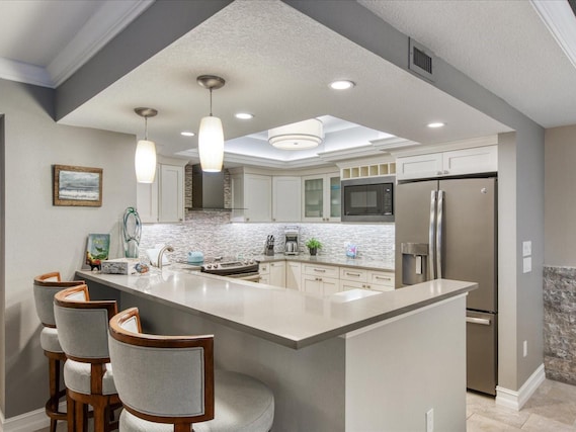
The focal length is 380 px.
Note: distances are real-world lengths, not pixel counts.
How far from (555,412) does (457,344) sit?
1.48m

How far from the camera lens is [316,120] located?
362cm

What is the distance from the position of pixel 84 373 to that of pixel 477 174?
327 centimetres

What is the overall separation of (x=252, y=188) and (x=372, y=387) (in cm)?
418

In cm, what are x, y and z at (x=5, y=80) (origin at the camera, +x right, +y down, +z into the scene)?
(-189, -91, 261)

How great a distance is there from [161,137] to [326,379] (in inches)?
103

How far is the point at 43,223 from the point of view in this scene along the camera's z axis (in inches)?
109

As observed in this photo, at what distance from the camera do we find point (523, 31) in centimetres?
176

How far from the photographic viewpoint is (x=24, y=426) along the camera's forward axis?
8.82 feet

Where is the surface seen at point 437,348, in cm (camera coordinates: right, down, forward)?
(84, 75, 210)

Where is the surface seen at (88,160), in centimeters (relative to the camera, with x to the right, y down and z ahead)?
(-154, -43, 300)

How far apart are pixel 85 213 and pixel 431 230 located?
293cm

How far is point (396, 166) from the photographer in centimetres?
400

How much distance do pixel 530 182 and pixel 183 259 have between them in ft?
13.2

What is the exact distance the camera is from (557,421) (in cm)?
278

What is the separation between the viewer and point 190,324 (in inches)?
93.9

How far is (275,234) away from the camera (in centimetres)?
624

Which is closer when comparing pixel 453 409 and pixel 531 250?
pixel 453 409

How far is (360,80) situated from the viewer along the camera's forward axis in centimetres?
193

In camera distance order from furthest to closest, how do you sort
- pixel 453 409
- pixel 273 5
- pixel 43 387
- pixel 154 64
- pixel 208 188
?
1. pixel 208 188
2. pixel 43 387
3. pixel 453 409
4. pixel 154 64
5. pixel 273 5

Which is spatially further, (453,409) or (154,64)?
(453,409)

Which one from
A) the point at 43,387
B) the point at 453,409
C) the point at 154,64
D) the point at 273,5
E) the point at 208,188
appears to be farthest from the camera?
the point at 208,188
